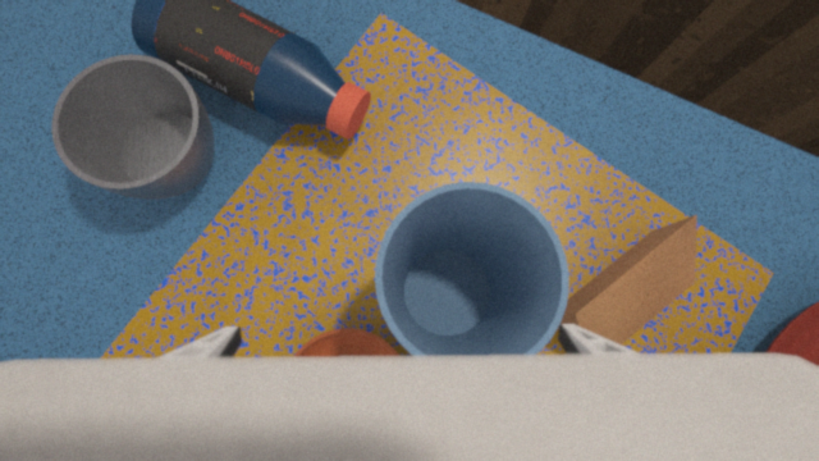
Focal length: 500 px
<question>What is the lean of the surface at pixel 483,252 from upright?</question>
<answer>8 degrees</answer>
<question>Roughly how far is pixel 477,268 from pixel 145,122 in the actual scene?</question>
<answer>8.8 inches</answer>
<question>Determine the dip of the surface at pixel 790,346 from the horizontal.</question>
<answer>20 degrees</answer>
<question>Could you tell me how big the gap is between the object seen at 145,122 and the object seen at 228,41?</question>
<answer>0.3 inches</answer>
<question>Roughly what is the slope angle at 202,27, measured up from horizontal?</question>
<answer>11 degrees</answer>
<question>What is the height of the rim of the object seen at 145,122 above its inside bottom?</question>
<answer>1.9 inches</answer>
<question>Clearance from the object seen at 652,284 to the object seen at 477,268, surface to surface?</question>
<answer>1.1 inches</answer>
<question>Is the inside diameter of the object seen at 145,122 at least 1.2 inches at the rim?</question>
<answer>Yep</answer>
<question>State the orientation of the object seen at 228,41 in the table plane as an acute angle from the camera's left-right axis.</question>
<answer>28 degrees</answer>
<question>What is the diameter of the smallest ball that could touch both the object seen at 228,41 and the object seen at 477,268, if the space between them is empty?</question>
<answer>2.9 inches</answer>
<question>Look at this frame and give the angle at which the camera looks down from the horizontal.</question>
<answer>79 degrees</answer>
